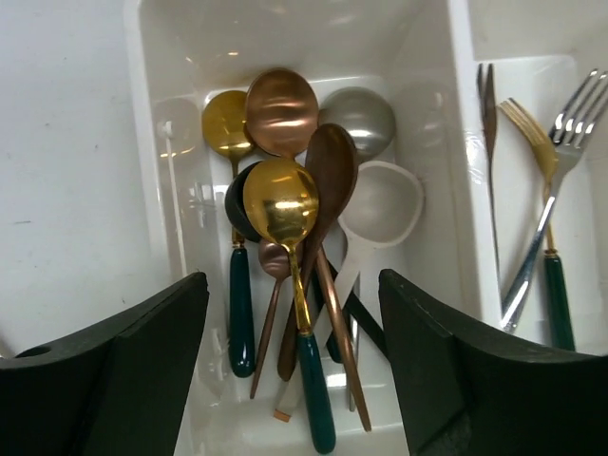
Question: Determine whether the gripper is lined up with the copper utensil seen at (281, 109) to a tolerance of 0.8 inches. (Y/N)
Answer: Y

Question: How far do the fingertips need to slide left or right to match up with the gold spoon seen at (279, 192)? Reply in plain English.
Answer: The lateral offset of the gold spoon seen at (279, 192) from the gripper fingertips is 0.3 inches to the left.

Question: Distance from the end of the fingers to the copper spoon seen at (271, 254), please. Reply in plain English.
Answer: Straight-line range from the fingertips to the copper spoon seen at (271, 254): 2.3 inches.

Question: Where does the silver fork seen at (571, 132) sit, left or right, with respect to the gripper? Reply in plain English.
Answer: To grasp the silver fork seen at (571, 132), the jaws have to slide right.

